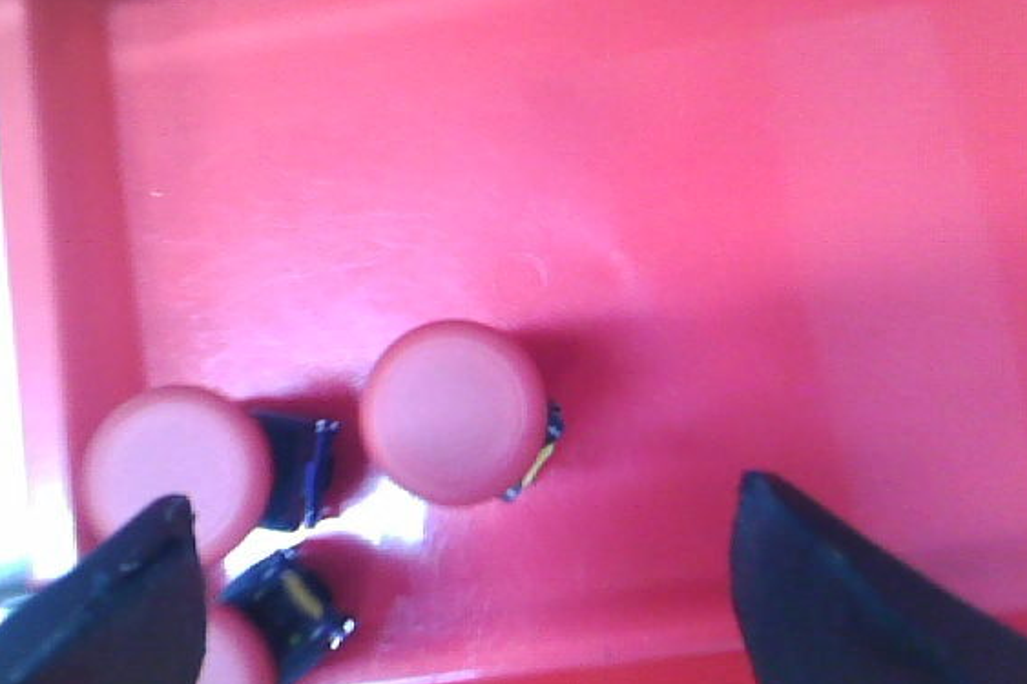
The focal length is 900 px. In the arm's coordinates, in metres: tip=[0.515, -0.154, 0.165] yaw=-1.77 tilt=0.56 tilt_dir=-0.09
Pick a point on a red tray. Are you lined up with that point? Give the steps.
Red tray: at (708, 143)
Going straight down, the gripper lands at: (510, 519)
Gap right in the picture: about 0.060 m
Gap up in the picture: about 0.105 m
Picture right, in the arm's axes = (cos(yaw), sin(yaw)) = (cos(-1.77), sin(-1.77)) = (-0.198, -0.980)
Picture up, in the arm's axes = (-sin(yaw), cos(yaw)) = (0.980, -0.198)
Move = gap right * picture right + gap up * picture up = 0.060 * (-0.198, -0.980) + 0.105 * (0.980, -0.198) = (0.091, -0.080) m
New position = tip + move = (0.515, -0.154) + (0.091, -0.080) = (0.606, -0.234) m
Distance to move = sqrt(0.091^2 + (-0.080)^2) = 0.121 m
Lined up (within 0.02 m)? 0.121 >= 0.02, so no
